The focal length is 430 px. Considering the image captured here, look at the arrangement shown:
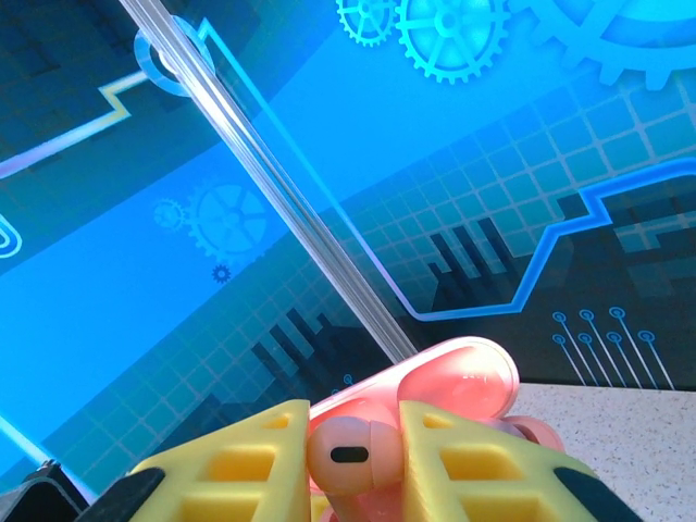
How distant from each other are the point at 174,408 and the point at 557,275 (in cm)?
55.9

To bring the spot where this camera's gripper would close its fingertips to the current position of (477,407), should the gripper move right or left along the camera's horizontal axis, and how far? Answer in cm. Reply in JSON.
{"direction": "right", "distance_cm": 2.9}

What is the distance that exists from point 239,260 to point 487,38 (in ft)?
1.587

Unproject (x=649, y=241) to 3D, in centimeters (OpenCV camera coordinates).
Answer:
(31.6, -2.5, 44.3)

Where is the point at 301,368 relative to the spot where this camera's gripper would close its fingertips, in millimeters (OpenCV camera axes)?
(-84, 144, 648)

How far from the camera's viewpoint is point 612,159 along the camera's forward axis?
418 millimetres

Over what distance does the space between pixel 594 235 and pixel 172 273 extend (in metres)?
0.574

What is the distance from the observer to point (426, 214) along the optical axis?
2.009ft

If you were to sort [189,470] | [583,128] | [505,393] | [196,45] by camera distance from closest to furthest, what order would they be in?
[189,470], [505,393], [583,128], [196,45]

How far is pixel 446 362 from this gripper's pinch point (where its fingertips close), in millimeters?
26

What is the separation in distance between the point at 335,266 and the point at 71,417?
0.457 m

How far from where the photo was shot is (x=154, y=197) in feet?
2.128

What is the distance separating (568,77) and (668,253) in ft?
0.693

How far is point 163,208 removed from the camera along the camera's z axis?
653 millimetres

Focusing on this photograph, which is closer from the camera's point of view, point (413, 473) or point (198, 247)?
point (413, 473)

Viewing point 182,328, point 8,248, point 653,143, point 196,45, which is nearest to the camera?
point 653,143

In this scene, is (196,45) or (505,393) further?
(196,45)

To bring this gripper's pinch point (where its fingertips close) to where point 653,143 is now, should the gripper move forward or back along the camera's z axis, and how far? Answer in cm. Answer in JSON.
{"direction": "forward", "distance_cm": 29.5}

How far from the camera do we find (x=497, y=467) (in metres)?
0.070

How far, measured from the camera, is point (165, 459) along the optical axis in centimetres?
6.6

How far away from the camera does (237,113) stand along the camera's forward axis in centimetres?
71.5

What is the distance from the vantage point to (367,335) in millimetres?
830

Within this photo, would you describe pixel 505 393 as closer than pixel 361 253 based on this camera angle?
Yes

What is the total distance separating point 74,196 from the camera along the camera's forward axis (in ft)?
1.927

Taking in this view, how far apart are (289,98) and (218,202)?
0.206 metres

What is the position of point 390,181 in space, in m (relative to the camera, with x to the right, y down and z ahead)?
(0.060, -0.122, 0.617)

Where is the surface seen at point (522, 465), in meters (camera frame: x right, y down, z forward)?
(0.026, 0.030, 0.064)
